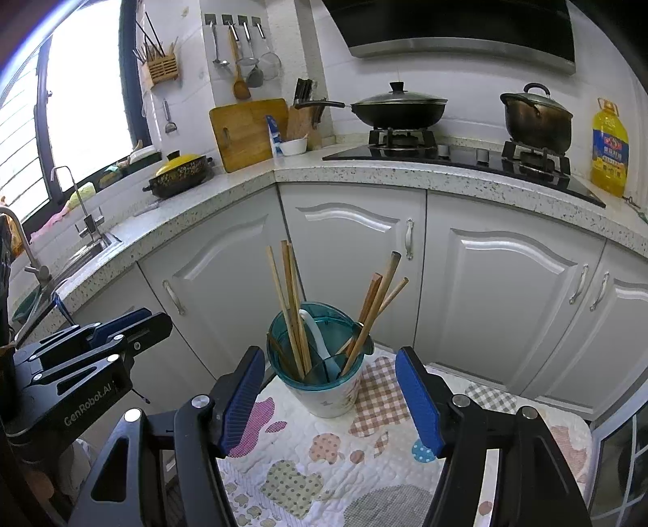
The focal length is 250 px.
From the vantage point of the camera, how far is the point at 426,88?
700 mm

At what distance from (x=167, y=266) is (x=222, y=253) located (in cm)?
16.6

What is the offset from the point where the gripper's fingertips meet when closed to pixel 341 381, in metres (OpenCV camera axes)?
(0.016, 0.071, 0.143)

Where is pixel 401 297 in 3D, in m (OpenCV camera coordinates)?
(0.218, 0.027, 0.709)

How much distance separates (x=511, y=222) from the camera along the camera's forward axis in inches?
15.73

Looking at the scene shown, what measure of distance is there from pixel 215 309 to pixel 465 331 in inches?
28.26

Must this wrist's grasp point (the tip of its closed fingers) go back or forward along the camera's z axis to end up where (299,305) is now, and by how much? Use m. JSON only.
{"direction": "forward", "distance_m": 0.204}

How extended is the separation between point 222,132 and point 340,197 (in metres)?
0.575

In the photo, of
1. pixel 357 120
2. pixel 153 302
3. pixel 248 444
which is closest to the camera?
pixel 248 444

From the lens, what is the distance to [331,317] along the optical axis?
1.149ft

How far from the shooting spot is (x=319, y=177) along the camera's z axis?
594mm

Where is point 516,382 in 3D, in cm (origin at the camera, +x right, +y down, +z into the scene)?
(62.4, 31.0, 60.2)

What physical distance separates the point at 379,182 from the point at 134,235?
579mm

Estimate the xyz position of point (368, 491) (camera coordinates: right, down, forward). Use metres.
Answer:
(0.054, 0.265, 0.243)

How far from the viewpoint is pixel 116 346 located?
97 mm

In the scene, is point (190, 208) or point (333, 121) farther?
point (333, 121)

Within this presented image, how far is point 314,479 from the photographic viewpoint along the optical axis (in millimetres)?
266

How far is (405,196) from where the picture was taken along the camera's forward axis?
517mm

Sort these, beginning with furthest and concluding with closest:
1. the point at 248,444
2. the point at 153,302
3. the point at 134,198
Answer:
the point at 134,198 → the point at 153,302 → the point at 248,444

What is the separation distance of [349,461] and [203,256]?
56.2 centimetres

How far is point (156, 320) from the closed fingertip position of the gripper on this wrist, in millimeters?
121

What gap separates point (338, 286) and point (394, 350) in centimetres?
31.5

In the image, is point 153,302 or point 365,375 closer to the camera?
point 365,375

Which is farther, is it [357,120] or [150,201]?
[357,120]

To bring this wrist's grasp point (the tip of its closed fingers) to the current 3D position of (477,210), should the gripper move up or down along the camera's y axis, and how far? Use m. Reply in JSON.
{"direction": "up", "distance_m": 0.198}

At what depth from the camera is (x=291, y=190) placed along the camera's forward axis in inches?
27.59

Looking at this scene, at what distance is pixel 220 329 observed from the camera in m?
0.690
